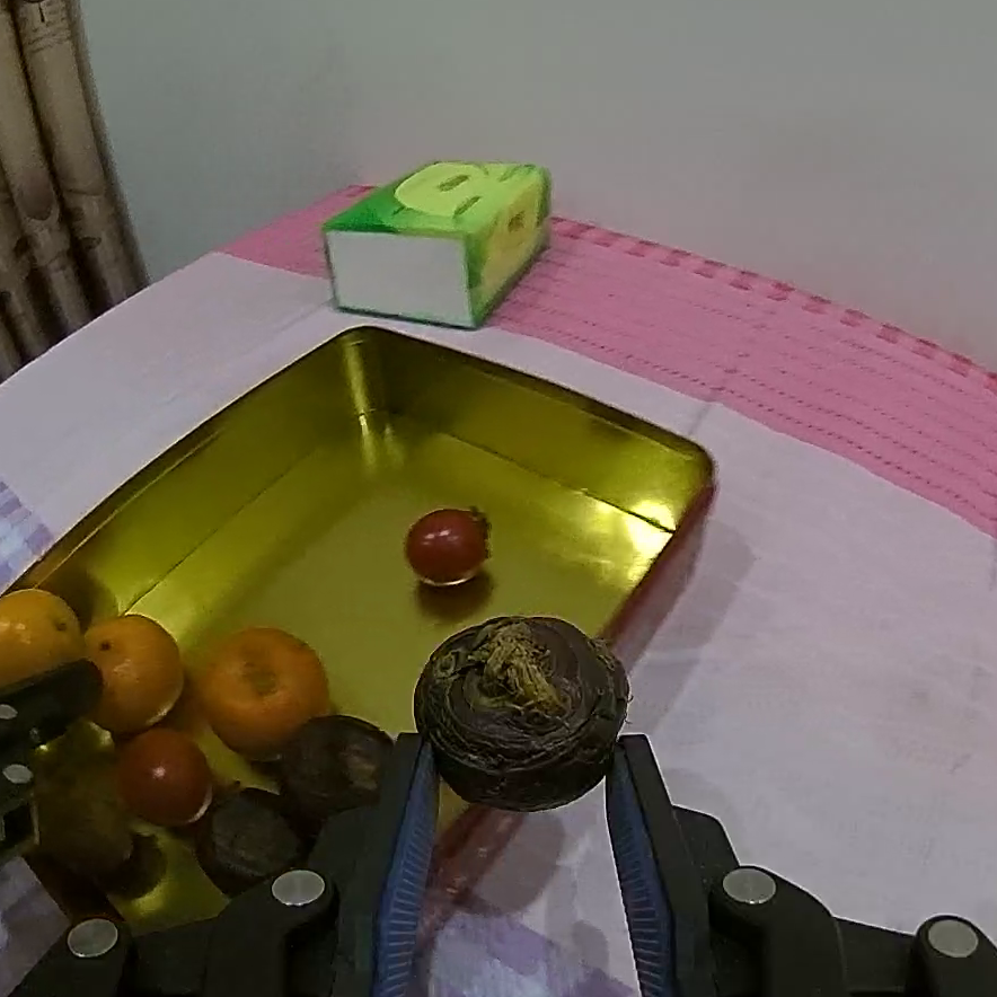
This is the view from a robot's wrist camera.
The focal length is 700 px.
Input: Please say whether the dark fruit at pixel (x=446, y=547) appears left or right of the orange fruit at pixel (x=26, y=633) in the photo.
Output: right
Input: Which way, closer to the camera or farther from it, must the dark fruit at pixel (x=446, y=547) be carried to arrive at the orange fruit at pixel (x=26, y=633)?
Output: closer
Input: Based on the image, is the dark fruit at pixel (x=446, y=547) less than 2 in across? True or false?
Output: true
